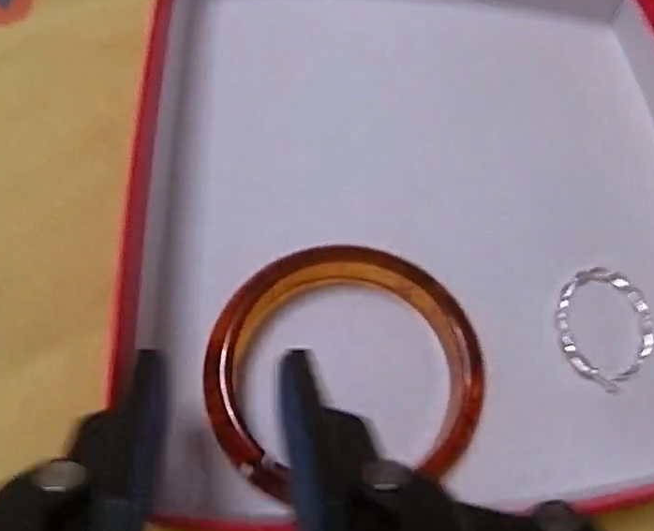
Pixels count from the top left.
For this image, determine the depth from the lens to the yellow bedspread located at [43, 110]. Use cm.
In this image, the depth of the yellow bedspread located at [43, 110] is roughly 17.8 centimetres.

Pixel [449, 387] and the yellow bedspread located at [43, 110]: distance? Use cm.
As the crow flies, pixel [449, 387] to the yellow bedspread located at [43, 110] is 16.1 centimetres.

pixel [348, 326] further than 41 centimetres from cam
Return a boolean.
False

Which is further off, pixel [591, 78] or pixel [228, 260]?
Ranking pixel [591, 78] and pixel [228, 260] by depth, the farther comes out as pixel [591, 78].

